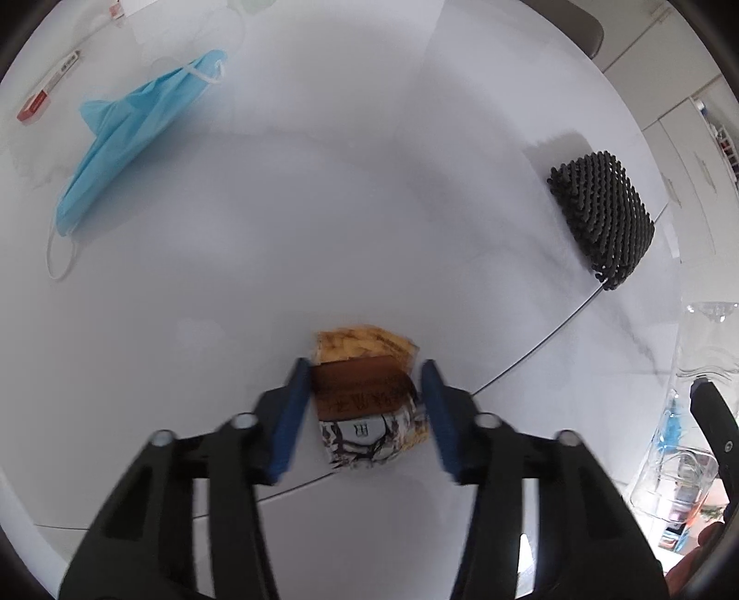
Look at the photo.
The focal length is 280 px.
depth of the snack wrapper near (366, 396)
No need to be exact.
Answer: Around 104 mm.
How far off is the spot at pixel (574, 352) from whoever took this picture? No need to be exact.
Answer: Around 136 mm.
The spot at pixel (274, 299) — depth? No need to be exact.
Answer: Around 119 mm.
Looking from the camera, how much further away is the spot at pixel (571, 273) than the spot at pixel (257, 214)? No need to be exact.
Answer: Around 20 mm.
